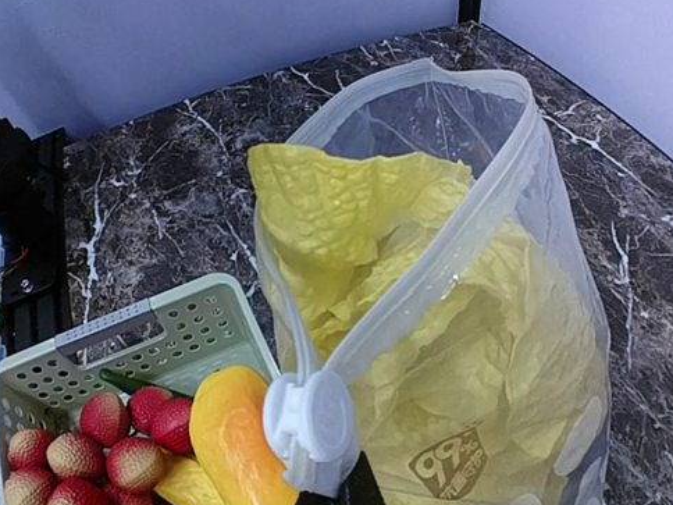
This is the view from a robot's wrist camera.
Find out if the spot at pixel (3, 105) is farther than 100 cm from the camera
No.

